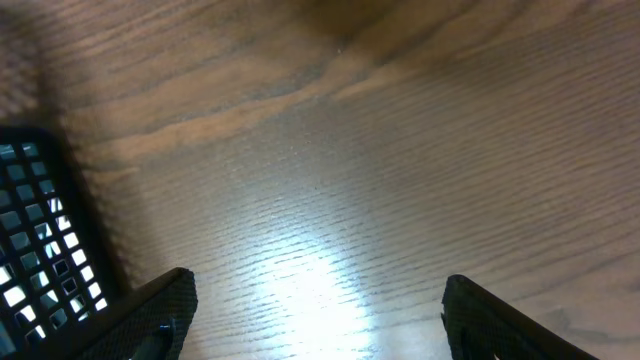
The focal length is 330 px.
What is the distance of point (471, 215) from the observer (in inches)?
8.21

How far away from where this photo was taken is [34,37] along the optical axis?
0.21 meters

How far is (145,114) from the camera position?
21.1 centimetres

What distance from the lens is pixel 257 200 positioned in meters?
0.22

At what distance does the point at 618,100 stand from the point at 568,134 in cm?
3.2

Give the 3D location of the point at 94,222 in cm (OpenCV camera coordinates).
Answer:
(-15.7, 3.1, 22.7)

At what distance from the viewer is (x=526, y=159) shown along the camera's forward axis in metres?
0.20

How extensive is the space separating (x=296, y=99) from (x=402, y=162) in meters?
0.08

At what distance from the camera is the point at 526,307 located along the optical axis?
0.717ft

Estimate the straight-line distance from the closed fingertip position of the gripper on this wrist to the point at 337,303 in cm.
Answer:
14.4

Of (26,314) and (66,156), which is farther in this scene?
(66,156)

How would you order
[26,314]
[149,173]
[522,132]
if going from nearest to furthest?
[26,314] < [522,132] < [149,173]

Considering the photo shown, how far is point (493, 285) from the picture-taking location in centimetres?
21.7

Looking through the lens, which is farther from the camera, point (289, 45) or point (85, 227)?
point (85, 227)

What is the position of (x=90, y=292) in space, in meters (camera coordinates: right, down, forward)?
(-0.146, 0.074, 0.208)

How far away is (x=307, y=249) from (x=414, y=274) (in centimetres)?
7.5

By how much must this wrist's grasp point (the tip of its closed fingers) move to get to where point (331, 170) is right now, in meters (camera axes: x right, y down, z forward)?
(0.009, -0.040, 0.115)

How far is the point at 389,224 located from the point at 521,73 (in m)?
0.12

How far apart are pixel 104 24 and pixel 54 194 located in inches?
4.39

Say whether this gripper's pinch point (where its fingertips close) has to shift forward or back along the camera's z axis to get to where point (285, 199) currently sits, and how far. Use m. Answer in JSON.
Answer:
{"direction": "forward", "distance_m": 0.121}

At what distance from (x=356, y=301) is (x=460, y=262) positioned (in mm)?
75

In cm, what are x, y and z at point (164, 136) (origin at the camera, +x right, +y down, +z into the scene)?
(-10.0, -2.8, 21.3)

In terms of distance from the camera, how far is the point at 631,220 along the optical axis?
0.20 metres

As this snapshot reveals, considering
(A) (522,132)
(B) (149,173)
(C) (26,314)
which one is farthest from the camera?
(B) (149,173)

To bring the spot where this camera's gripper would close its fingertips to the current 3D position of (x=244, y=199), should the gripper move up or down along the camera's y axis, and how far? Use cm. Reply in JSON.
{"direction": "up", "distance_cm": 2.1}

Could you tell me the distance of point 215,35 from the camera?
0.648ft

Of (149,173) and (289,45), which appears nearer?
(289,45)
